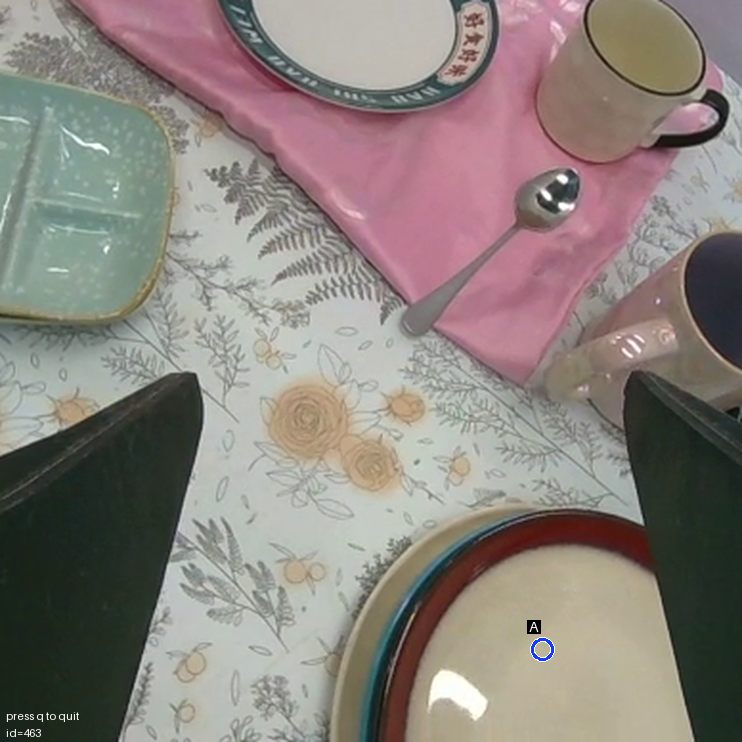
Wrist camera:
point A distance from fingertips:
259 millimeters
